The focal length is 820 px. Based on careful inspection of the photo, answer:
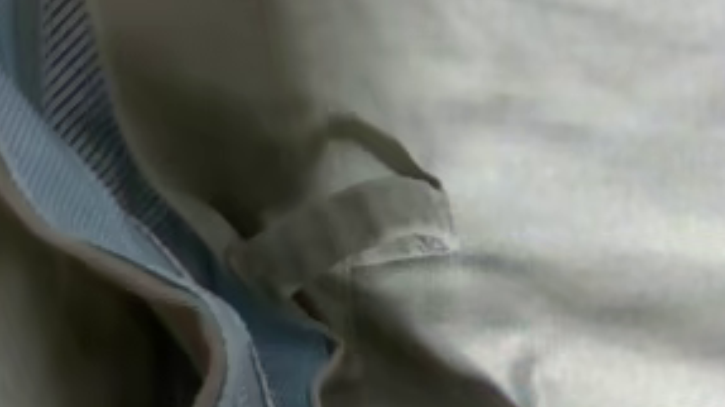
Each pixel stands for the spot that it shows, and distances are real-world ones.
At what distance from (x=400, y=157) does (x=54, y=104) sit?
0.209ft

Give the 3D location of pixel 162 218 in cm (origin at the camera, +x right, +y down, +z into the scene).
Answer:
(-3.3, 0.2, 13.3)

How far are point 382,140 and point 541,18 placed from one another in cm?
4.0

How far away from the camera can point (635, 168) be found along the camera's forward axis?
16.9 centimetres

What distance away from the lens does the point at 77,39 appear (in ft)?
0.42

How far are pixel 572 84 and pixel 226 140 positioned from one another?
0.07 m

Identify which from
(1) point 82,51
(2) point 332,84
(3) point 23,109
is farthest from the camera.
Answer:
(2) point 332,84

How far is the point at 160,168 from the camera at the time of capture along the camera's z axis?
0.451 feet

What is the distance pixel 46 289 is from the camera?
0.13 meters

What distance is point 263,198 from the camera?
146 millimetres

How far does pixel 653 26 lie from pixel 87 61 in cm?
10.9

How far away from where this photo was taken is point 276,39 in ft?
0.48

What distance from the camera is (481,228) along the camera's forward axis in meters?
0.16

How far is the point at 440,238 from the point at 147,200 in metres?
0.05

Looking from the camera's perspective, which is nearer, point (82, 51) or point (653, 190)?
point (82, 51)

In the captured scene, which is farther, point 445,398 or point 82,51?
point 445,398

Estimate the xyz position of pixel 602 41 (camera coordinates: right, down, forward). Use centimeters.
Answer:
(4.6, -3.1, 16.7)

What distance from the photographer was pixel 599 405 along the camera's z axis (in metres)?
0.17

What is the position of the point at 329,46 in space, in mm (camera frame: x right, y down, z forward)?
(-7, -29, 151)

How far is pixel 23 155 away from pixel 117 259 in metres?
0.02

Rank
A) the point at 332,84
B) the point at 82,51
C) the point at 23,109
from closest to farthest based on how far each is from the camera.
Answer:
the point at 23,109
the point at 82,51
the point at 332,84

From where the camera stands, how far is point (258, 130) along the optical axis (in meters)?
0.15
